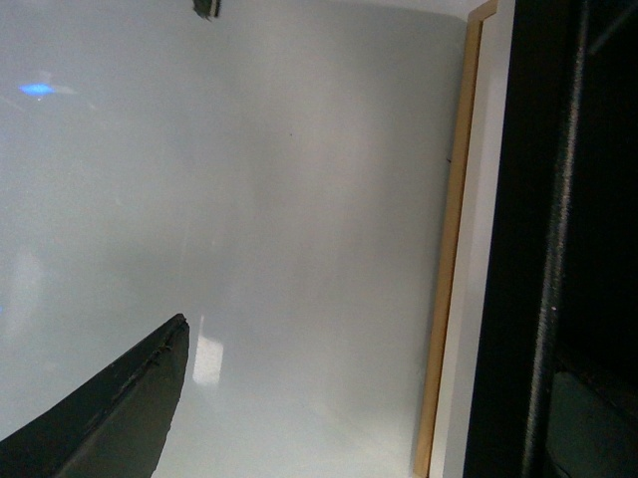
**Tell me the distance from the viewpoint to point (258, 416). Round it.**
9 inches

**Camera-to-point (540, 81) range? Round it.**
3 inches

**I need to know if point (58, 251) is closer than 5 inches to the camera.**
no

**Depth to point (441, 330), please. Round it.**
11 inches

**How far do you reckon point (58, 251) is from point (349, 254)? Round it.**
6 inches

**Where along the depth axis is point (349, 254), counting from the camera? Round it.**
10 inches

